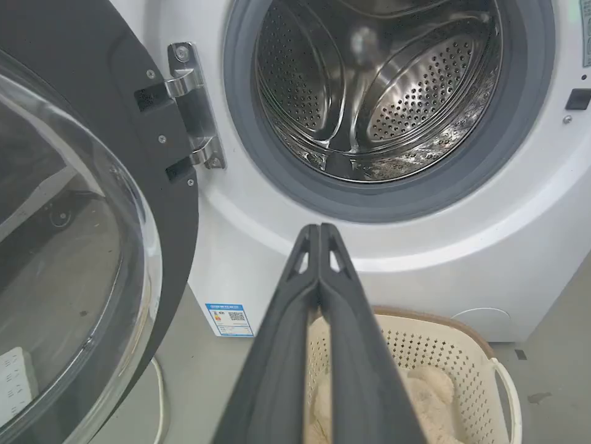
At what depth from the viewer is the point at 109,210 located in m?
0.26

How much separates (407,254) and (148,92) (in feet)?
1.25

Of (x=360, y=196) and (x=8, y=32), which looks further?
(x=360, y=196)

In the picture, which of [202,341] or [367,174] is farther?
[202,341]

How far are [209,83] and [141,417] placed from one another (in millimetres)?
586

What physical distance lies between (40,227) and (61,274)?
0.173 ft

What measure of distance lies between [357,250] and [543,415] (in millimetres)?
435

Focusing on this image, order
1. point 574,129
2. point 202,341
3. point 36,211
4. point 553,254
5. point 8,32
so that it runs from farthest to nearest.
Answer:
point 202,341 → point 553,254 → point 574,129 → point 36,211 → point 8,32

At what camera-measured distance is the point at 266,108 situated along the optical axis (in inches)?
15.78

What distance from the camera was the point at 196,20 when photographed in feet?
0.96

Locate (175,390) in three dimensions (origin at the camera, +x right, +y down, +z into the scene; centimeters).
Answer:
(-22.7, 32.0, 59.9)

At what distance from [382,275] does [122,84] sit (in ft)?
1.29

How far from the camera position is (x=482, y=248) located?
392 millimetres

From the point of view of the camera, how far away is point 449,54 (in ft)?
1.12

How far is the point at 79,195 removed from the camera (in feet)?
0.81

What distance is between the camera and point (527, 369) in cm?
51.8

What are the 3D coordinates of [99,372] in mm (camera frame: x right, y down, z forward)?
(-163, 126, 265)

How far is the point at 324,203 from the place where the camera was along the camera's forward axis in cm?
41.0

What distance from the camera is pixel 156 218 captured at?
1.042 feet

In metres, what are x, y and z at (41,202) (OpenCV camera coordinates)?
(-0.188, -0.015, 0.236)

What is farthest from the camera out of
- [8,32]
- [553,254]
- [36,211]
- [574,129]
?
[553,254]

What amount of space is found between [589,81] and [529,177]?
116 mm

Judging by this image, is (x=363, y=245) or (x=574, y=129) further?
(x=363, y=245)
